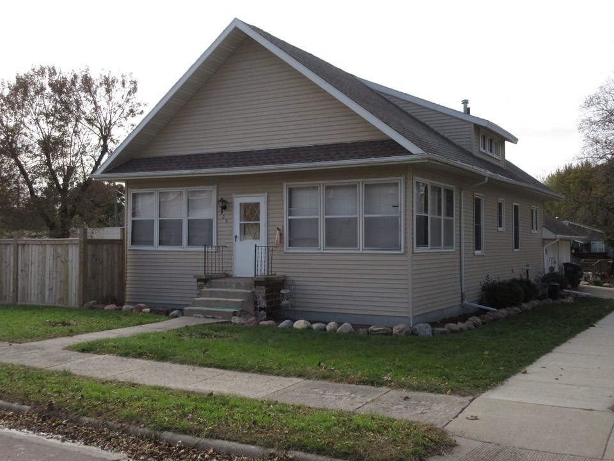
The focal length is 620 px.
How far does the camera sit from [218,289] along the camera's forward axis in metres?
14.3

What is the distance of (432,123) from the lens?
18.3m

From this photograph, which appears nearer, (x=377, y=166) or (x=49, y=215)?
(x=377, y=166)

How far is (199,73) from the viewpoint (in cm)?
1545

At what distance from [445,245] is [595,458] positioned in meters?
9.36

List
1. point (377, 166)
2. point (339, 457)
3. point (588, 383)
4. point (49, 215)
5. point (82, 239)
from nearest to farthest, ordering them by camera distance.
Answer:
1. point (339, 457)
2. point (588, 383)
3. point (377, 166)
4. point (82, 239)
5. point (49, 215)

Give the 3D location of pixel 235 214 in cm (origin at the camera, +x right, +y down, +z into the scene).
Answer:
(-175, -40, 1502)

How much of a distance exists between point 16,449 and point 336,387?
12.1 feet

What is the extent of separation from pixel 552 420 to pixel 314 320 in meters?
7.78

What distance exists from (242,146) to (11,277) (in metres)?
7.30

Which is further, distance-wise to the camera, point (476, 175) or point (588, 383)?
point (476, 175)

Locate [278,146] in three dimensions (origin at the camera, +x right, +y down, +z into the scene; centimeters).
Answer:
(-68, -201, 1470)

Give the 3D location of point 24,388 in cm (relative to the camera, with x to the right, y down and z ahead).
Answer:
(-348, 195, 760)

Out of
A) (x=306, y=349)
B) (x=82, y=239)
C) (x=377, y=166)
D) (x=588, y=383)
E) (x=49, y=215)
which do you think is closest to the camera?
(x=588, y=383)

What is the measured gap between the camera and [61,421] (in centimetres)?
664

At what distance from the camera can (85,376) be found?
833 cm

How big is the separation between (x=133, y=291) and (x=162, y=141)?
405 centimetres

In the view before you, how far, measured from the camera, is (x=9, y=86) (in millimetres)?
31969

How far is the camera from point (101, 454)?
19.2ft

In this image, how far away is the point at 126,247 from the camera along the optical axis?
54.3 feet

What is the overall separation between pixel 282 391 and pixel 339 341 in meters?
3.48

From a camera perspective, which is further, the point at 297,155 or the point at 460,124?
the point at 460,124

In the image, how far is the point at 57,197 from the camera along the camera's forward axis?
33.2m
